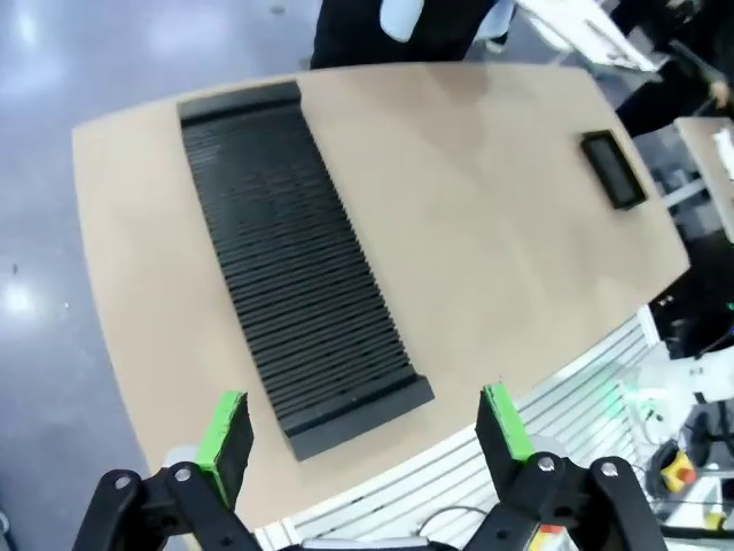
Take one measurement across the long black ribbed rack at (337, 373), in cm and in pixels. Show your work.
True size ≈ 17.4 cm
Edges: (228, 288), (353, 233)
Size in pixels = √((353 − 228)² + (288 − 233)²) = 137 px
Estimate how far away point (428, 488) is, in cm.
63.9
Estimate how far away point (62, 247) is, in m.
1.208
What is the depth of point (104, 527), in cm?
7.4
